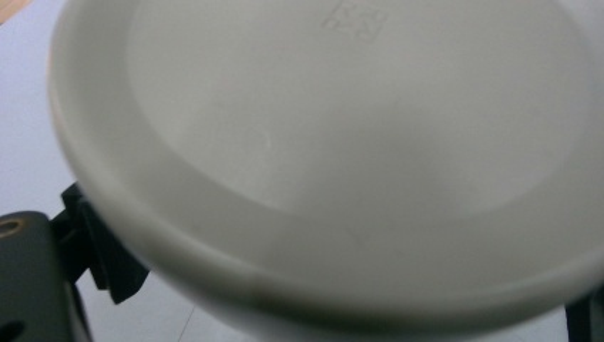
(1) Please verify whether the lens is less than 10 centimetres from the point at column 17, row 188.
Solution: no
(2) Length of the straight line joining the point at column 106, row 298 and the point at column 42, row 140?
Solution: 14.1 centimetres
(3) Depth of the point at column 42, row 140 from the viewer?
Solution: 23.5 centimetres
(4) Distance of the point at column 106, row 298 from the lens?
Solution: 17.8 centimetres
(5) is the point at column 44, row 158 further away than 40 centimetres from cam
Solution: no
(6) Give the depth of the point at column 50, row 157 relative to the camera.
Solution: 22.7 centimetres
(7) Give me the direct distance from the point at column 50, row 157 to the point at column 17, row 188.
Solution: 2.9 centimetres
